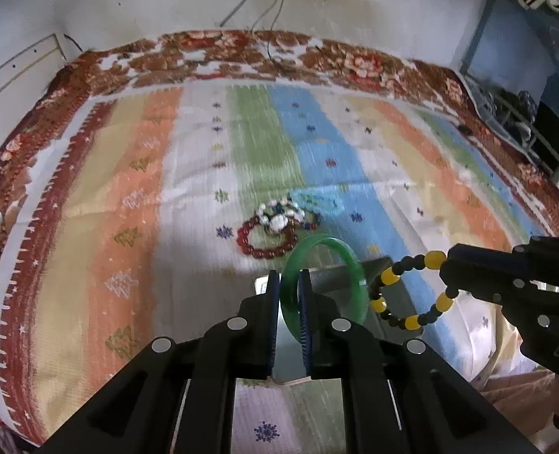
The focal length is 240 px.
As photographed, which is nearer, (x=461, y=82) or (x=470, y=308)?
(x=470, y=308)

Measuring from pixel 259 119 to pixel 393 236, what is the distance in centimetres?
34.6

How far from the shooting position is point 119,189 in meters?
0.314

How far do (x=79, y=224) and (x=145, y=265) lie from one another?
0.475ft

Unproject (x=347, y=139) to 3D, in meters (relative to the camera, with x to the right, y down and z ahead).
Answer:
(0.140, -0.181, 0.468)

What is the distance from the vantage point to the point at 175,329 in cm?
21.6

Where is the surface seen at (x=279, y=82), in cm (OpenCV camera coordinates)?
(-0.2, -41.7, 61.5)

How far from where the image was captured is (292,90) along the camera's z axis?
1.935 feet

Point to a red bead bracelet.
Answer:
[266, 241]

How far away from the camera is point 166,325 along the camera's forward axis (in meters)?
0.216

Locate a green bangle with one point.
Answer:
[353,275]

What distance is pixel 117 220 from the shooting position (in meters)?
0.283

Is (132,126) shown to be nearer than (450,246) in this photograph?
No

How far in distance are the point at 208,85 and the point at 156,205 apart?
418 mm

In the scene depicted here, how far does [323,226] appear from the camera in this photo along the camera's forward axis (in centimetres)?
33.2

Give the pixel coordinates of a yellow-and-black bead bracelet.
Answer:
(411,294)

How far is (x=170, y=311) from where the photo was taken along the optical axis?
0.226 meters

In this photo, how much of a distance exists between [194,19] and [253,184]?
912 mm

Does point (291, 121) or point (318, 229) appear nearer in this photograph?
point (318, 229)

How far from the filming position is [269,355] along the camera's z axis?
0.233ft

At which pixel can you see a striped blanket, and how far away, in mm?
(133, 180), 327 mm
